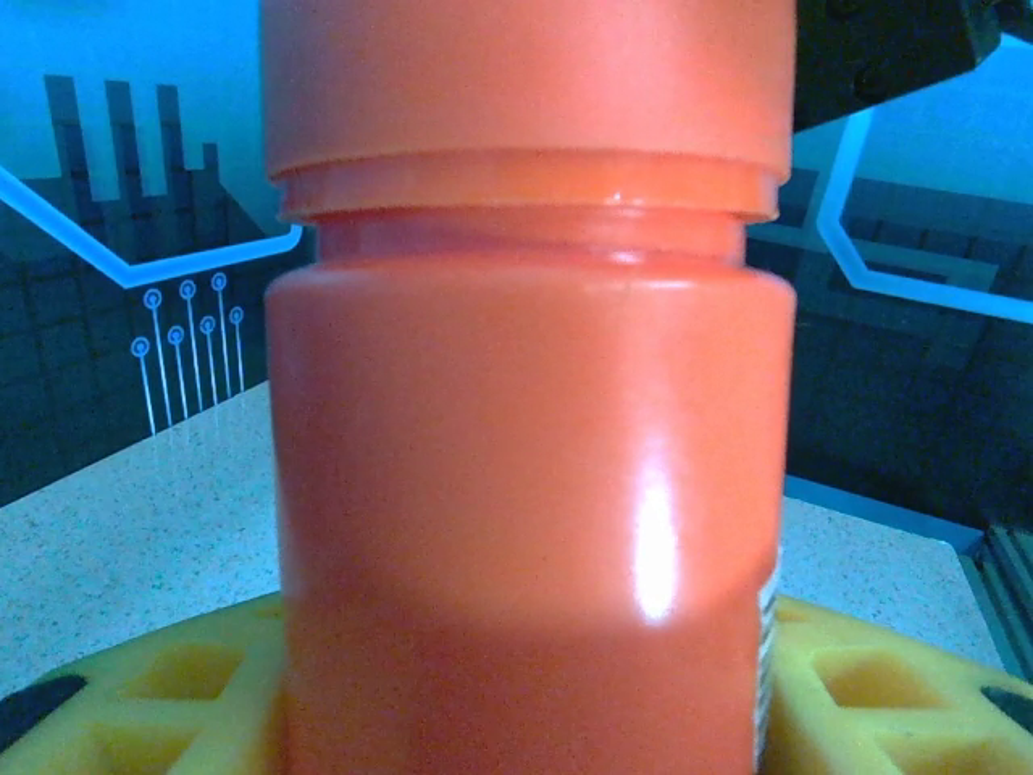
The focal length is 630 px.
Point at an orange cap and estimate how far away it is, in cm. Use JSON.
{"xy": [407, 104], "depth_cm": 4.6}
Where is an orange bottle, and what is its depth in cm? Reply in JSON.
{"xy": [528, 351], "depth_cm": 4.5}
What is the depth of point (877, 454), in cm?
62.4
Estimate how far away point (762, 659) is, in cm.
5.7
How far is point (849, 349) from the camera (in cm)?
60.1
